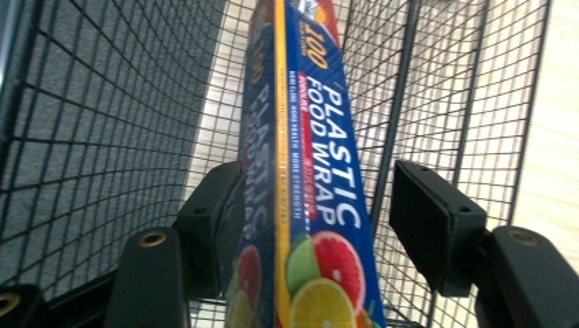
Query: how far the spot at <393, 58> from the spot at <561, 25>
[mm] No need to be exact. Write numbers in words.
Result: two hundred sixteen millimetres
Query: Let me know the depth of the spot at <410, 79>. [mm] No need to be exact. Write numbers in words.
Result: three hundred twenty-eight millimetres
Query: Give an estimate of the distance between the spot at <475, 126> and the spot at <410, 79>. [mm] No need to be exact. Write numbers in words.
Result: ninety-four millimetres
